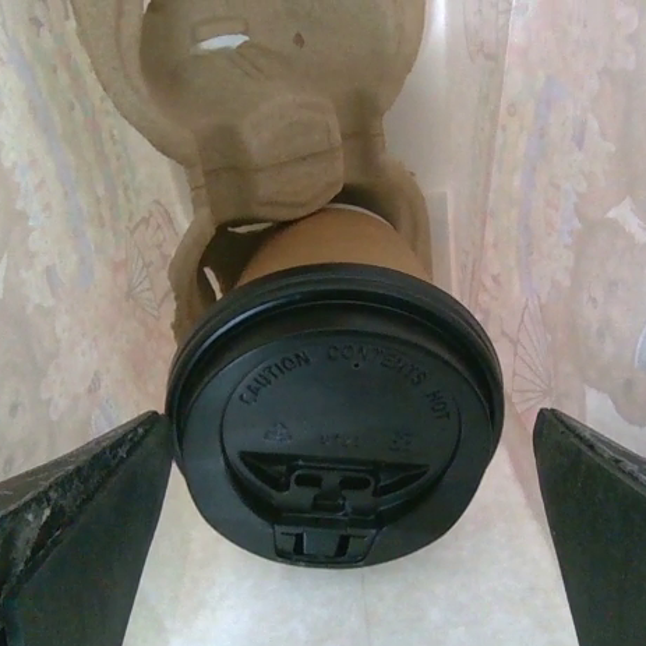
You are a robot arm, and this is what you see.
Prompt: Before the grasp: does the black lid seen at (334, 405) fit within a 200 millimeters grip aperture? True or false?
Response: true

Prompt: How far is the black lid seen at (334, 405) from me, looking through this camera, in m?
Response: 0.140 meters

